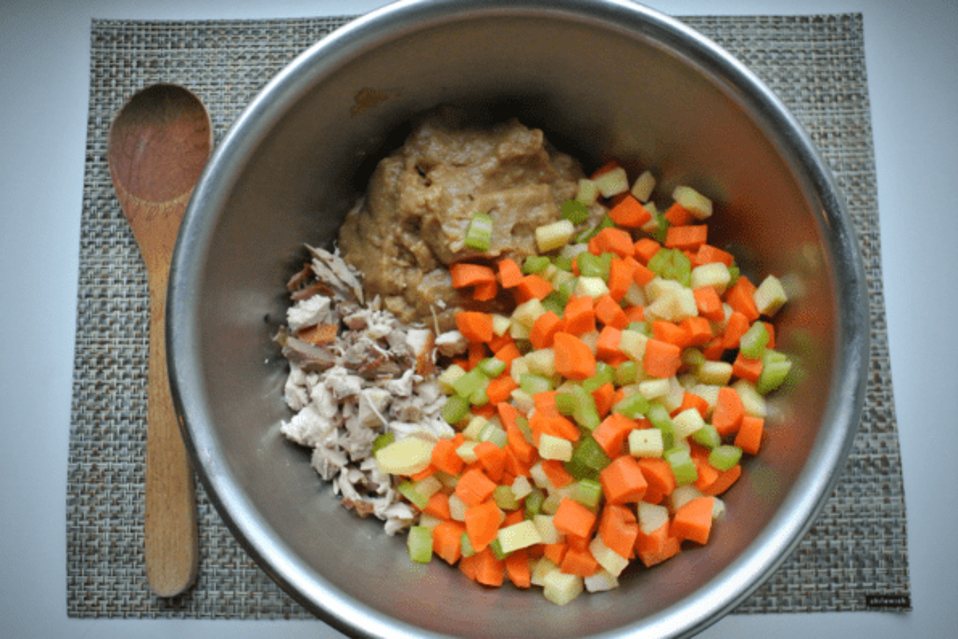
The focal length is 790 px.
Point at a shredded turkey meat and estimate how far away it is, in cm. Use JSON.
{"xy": [358, 382], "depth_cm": 42.8}
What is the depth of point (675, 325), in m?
0.41
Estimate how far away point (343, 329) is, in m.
0.45
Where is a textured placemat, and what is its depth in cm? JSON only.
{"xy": [118, 324], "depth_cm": 47.8}
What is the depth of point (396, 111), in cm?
43.8
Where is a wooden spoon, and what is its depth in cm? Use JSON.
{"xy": [156, 214], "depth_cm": 46.3}
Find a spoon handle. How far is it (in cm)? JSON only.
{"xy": [166, 469], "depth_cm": 45.2}
